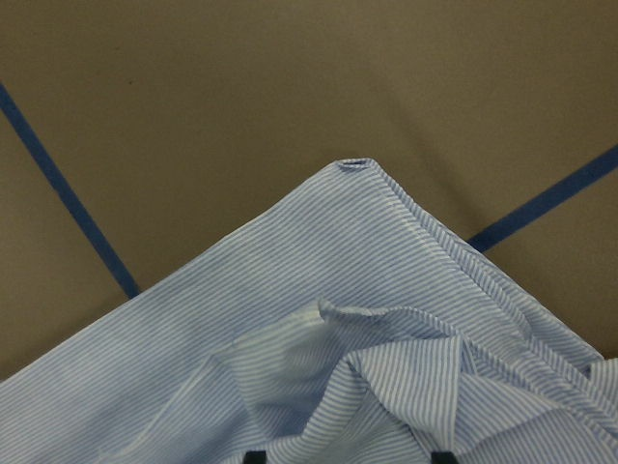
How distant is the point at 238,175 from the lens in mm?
247

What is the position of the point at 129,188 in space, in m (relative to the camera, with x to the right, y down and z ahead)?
(-0.104, -0.024, 0.257)

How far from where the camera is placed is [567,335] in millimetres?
224

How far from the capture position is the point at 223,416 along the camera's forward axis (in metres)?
0.235

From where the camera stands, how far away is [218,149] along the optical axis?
247 mm

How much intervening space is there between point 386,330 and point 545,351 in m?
0.080

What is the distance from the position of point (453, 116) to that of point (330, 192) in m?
0.075

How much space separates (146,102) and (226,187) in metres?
0.067

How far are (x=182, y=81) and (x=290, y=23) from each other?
0.067 metres

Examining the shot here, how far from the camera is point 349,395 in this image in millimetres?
213

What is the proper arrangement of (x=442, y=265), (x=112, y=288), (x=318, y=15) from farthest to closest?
(x=112, y=288) → (x=318, y=15) → (x=442, y=265)

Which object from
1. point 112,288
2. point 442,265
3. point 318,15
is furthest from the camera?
point 112,288

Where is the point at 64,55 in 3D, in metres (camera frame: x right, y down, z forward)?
(-0.143, -0.102, 0.260)

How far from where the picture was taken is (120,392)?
26.2 cm

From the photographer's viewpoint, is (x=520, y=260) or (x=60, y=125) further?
(x=60, y=125)

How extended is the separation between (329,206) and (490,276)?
0.291 feet

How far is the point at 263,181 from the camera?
0.245 metres

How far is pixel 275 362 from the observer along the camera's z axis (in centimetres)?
22.5

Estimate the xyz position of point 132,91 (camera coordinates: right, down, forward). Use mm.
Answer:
(-101, -79, 254)

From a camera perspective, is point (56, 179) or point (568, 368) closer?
point (568, 368)

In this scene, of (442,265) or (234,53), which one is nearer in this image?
(442,265)

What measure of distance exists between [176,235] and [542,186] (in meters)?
0.197

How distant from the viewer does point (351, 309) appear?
8.66 inches
